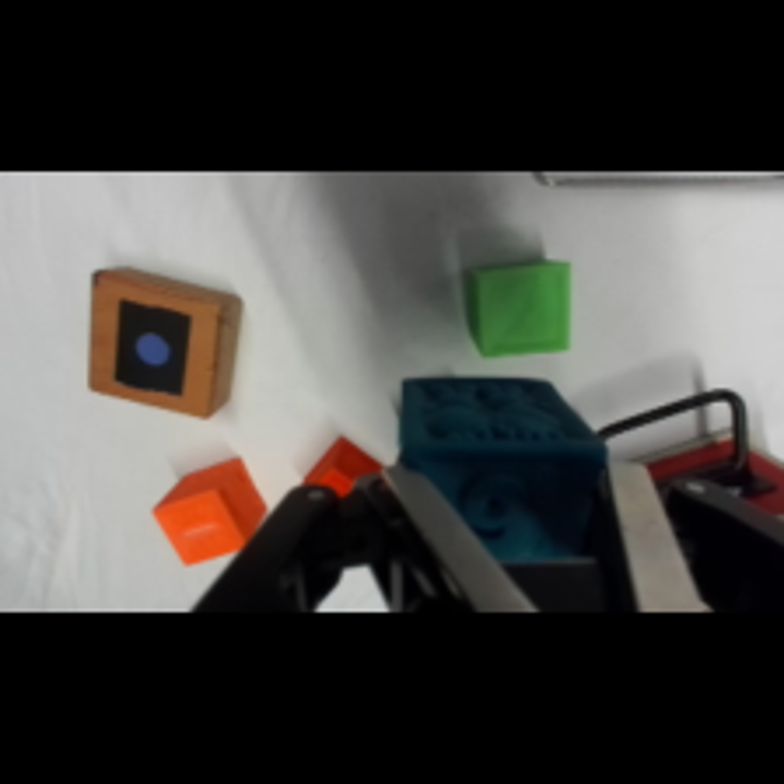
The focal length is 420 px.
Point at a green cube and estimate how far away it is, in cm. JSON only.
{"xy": [523, 309], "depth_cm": 26.6}
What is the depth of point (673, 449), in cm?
34.1
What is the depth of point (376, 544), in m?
0.107
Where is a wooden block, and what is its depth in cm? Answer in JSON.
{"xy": [159, 341], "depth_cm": 29.0}
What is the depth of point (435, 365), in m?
0.328
